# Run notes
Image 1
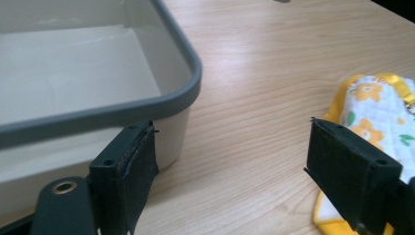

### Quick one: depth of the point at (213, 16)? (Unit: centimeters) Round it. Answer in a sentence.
The distance from the camera to the point at (213, 16) is 42 cm.

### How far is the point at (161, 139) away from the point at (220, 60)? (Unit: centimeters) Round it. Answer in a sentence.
The Euclidean distance from the point at (161, 139) to the point at (220, 60) measures 19 cm.

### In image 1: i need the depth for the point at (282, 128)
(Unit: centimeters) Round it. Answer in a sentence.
From the lens, the point at (282, 128) is about 26 cm away.

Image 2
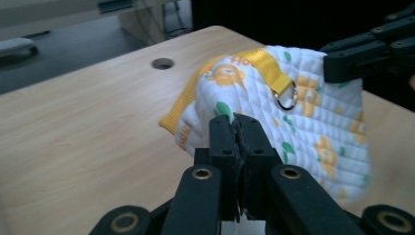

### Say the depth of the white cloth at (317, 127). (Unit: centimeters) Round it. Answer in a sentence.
The depth of the white cloth at (317, 127) is 18 cm.

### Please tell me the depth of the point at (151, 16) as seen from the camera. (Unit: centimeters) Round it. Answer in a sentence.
As far as I can tell, the point at (151, 16) is 155 cm from the camera.

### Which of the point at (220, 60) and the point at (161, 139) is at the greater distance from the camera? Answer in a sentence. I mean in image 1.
Of the point at (220, 60) and the point at (161, 139), the one with the larger depth is the point at (220, 60).

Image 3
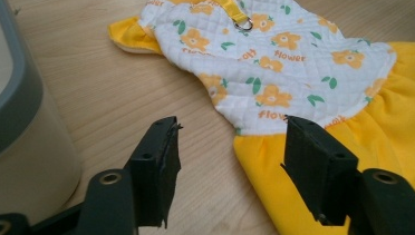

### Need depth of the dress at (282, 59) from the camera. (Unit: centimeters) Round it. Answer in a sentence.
In camera coordinates, the dress at (282, 59) has a depth of 23 cm.

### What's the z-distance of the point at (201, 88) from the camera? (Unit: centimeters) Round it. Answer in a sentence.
The point at (201, 88) is at a depth of 22 cm.

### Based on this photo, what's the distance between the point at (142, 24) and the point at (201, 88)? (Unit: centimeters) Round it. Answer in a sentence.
The distance of the point at (142, 24) from the point at (201, 88) is about 10 cm.

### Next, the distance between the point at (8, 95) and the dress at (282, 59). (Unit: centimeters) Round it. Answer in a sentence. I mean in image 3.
The actual distance between the point at (8, 95) and the dress at (282, 59) is close to 21 cm.

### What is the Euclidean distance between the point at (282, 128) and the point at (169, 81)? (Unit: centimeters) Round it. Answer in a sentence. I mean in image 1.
The point at (282, 128) and the point at (169, 81) are 13 cm apart.

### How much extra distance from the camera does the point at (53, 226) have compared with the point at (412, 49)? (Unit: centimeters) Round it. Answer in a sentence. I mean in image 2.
From the camera, the point at (53, 226) is more distant than the point at (412, 49) by 9 cm.

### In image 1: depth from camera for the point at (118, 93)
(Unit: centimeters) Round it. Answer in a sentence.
Along the camera's viewing axis, the point at (118, 93) is 26 cm out.

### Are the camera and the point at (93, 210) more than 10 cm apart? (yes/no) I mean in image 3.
no

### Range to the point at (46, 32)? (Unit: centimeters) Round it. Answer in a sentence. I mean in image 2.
Measured from the camera, the point at (46, 32) is 182 cm away.

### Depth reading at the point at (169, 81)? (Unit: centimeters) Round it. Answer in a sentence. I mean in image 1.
The estimated depth of the point at (169, 81) from the camera is 23 cm.

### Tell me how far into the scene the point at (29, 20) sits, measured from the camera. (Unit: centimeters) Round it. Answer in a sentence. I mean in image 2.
The camera depth at the point at (29, 20) is 113 cm.

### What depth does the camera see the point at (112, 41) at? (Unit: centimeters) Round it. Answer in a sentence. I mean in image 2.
Relative to the camera, the point at (112, 41) sits at a depth of 176 cm.

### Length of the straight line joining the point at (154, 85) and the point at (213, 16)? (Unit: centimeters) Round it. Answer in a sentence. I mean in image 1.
Between the point at (154, 85) and the point at (213, 16), the distance is 21 cm.

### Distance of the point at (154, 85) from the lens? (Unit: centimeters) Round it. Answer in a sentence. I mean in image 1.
Relative to the camera, the point at (154, 85) sits at a depth of 28 cm.

